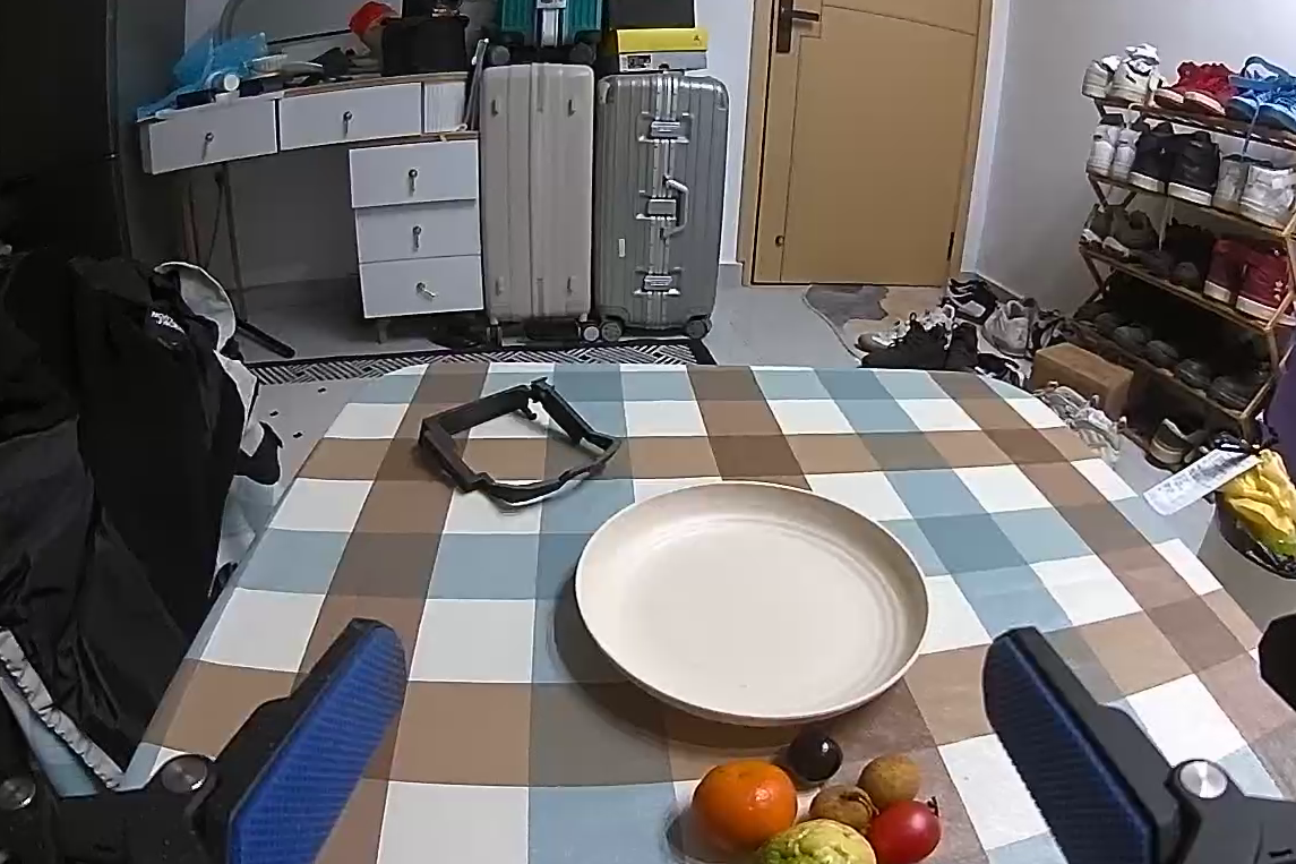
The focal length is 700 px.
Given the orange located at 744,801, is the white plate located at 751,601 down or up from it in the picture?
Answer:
Up.
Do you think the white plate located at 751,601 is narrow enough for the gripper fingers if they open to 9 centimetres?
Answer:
No.
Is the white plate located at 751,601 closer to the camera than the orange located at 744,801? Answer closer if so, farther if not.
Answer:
Farther.
